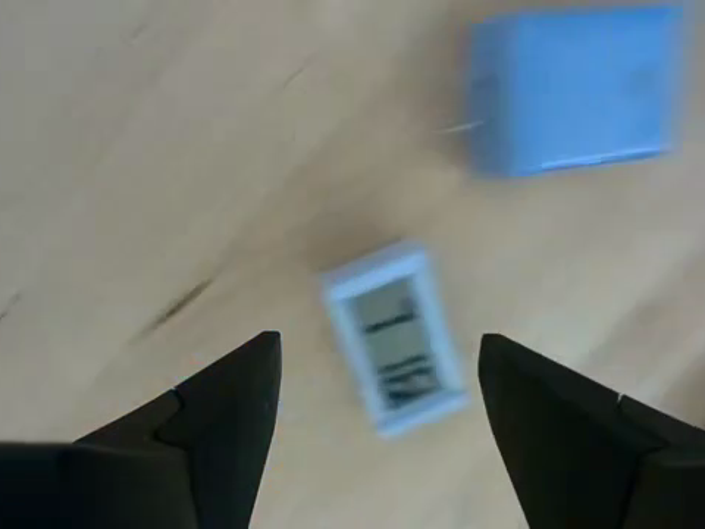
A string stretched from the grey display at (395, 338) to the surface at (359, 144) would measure 6.5 centimeters.
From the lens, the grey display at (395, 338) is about 16.0 centimeters away.
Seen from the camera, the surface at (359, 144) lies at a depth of 15.3 centimeters.
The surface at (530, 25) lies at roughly 13.4 centimeters from the camera.
